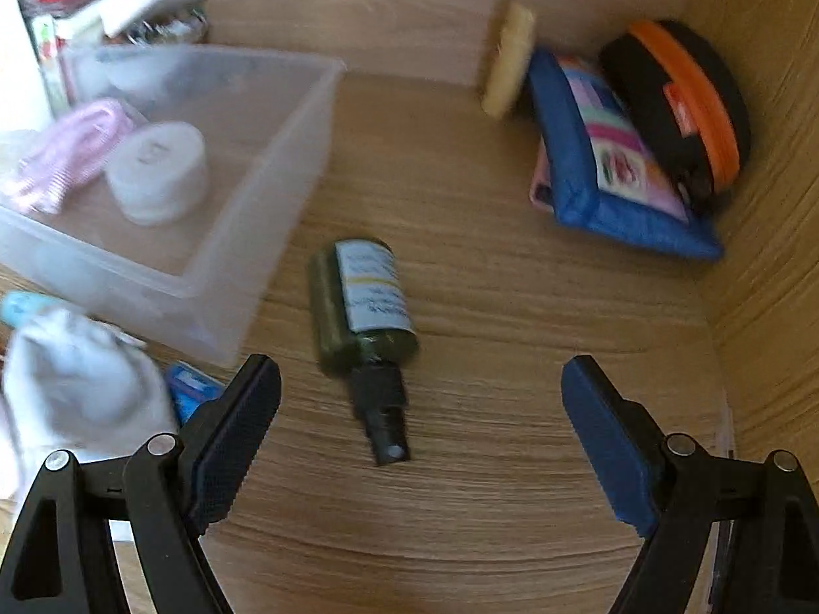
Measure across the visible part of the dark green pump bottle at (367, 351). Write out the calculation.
True size ~ 3.9 cm
Edges: (319, 365), (416, 337)
Size in pixels = sqrt((416 - 319)**2 + (365 - 337)**2) = 101 px
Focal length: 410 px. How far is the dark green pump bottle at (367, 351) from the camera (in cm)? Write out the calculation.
Depth = focal length * true size / size in pixels = 410 * 3.9 / 101 = 15.8 cm
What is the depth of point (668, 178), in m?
0.21
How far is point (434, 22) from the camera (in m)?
0.31
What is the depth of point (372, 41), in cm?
32.6
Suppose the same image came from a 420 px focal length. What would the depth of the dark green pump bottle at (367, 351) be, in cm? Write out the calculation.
Depth = focal length * true size / size in pixels = 420 * 3.9 / 101 = 16.2 cm
